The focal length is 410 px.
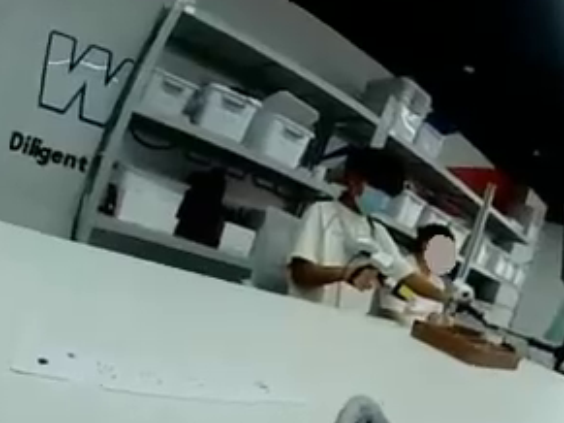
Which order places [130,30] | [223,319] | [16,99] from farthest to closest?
[130,30], [16,99], [223,319]

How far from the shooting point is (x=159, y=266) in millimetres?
899

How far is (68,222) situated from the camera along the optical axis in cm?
228.5

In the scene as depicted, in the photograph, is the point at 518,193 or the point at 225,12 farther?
the point at 518,193

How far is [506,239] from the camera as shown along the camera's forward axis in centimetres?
429.7

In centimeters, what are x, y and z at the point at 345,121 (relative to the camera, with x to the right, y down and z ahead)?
(43.9, -64.8, 285.4)

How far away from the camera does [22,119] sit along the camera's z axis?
2.034 metres

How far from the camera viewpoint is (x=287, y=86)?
2543 millimetres

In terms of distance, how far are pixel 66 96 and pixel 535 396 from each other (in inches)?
103.34

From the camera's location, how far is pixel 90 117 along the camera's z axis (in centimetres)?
226.8

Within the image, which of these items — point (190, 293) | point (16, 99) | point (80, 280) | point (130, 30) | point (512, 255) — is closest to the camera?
point (80, 280)

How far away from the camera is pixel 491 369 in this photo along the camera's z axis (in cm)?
97.9

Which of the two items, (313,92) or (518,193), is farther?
(518,193)

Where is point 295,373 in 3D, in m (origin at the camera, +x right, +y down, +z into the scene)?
(0.015, 0.202, 0.488)

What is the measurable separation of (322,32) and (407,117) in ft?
3.211

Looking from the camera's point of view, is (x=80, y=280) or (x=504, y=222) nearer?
(x=80, y=280)

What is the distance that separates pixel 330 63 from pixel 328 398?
3.047 metres

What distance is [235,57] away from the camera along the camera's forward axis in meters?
2.333

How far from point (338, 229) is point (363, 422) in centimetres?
145.2

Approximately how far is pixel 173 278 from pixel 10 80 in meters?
2.004

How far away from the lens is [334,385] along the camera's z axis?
0.488 metres

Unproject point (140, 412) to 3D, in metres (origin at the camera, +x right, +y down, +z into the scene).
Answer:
(-0.112, 0.146, 0.271)

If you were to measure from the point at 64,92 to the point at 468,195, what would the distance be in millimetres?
3190
